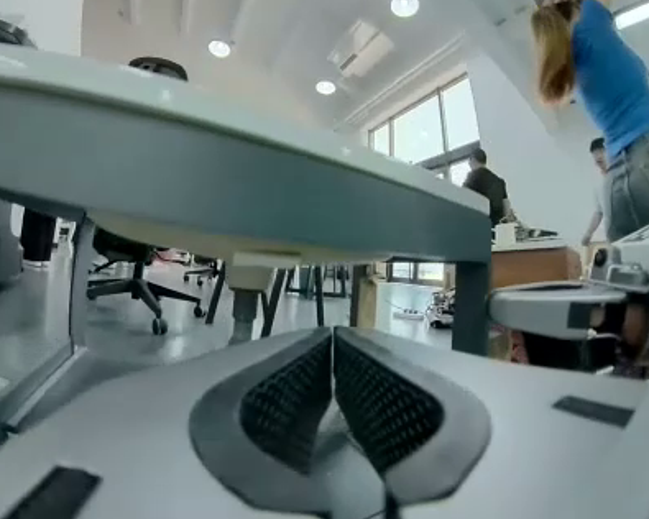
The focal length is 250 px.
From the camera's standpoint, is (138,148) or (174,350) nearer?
(138,148)

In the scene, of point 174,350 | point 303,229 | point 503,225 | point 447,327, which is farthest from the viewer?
point 447,327

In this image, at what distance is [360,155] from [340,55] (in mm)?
5831

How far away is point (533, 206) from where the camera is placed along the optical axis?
2740 mm

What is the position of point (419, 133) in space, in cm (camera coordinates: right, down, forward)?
(205.8, -263.2, 460.8)

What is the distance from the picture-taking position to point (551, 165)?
244.8cm

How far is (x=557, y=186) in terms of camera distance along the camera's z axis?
2416 millimetres

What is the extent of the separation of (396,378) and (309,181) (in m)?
0.176

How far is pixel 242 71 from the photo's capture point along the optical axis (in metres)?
4.624

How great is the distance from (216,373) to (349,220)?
184 millimetres

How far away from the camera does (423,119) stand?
4.524m

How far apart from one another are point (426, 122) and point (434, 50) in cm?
154.7

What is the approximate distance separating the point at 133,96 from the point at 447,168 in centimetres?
492.1

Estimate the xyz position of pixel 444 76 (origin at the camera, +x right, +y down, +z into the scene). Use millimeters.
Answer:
(2479, -3641, 3835)

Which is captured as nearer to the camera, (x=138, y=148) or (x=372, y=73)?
(x=138, y=148)

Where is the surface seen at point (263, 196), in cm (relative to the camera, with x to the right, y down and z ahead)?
(-4.9, -5.0, 19.1)

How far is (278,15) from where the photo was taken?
339.8cm

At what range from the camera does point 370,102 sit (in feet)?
16.228

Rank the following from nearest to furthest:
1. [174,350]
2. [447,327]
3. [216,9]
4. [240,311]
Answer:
[240,311]
[174,350]
[447,327]
[216,9]

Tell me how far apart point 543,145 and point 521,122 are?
0.514 meters

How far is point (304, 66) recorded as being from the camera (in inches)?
183.58

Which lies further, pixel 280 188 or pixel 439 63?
pixel 439 63

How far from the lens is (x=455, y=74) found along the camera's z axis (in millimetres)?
3700
